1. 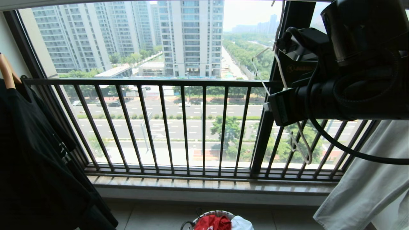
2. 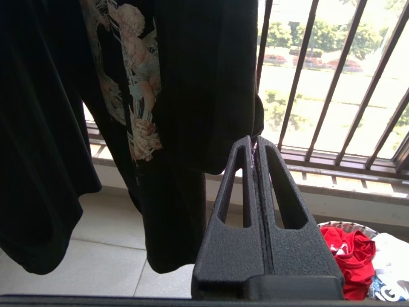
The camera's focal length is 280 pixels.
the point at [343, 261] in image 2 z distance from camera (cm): 70.5
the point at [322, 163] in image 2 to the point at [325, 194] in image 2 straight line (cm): 12.6
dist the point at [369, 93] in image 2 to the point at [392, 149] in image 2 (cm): 35.6
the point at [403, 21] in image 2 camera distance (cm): 72.3
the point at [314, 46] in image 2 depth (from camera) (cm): 82.9
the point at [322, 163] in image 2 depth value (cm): 109.8
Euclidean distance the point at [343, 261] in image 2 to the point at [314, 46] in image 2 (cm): 63.4
